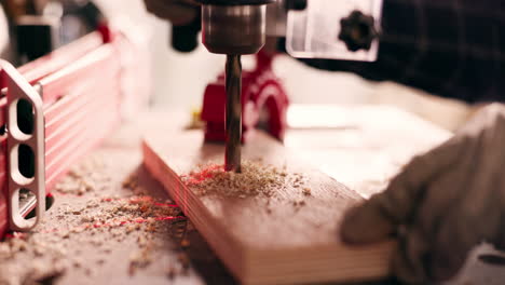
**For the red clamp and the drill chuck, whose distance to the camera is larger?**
The red clamp

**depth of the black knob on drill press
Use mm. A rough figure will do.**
About 603 mm

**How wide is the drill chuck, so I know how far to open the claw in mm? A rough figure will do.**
About 43 mm

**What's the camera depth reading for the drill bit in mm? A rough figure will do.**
About 512 mm

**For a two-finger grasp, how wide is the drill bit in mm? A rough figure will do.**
About 10 mm

